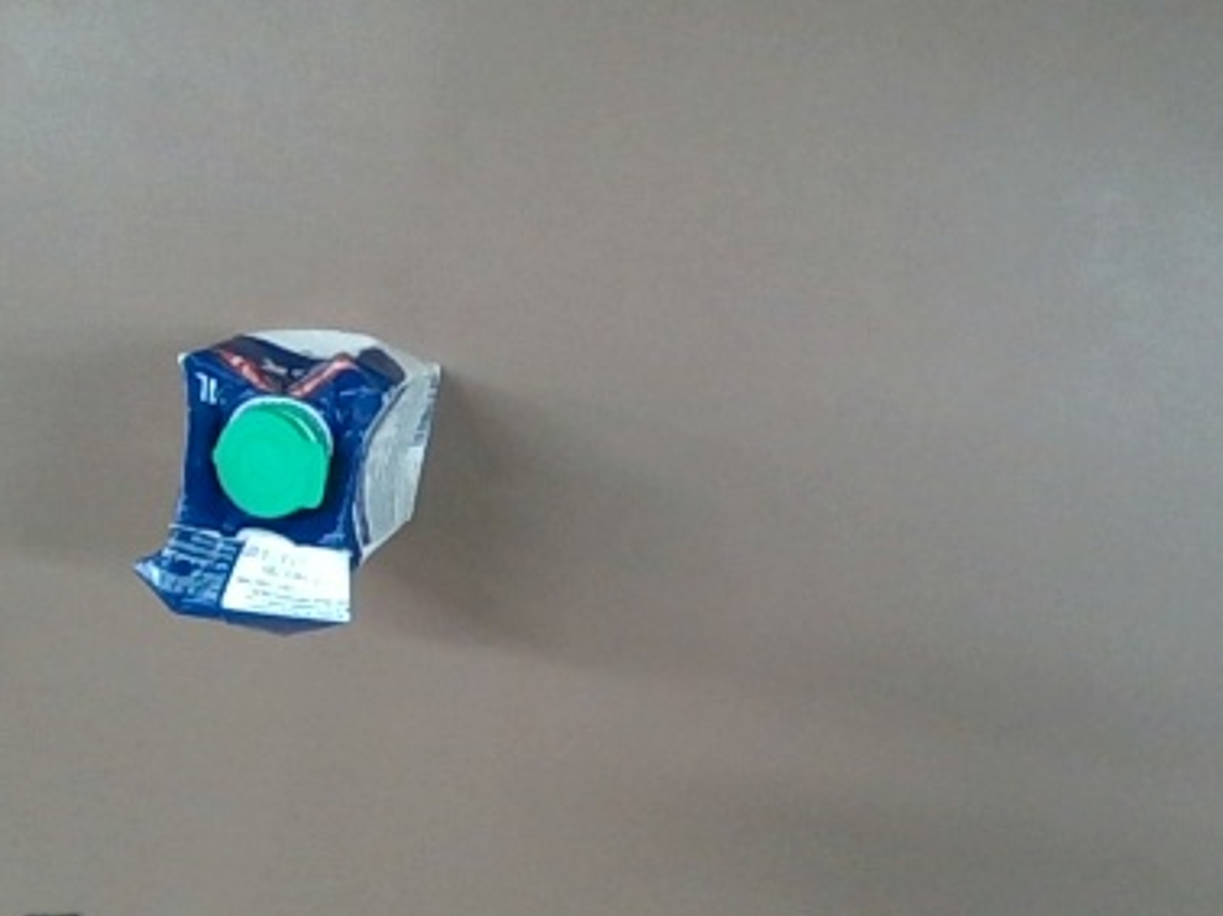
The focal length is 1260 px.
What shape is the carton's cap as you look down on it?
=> Roughly round
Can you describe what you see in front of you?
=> I'm looking down at a slightly crumpled blue and white carton with a green screw cap, standing on a plain brownish-grey surface.
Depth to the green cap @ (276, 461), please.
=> 0.365 m
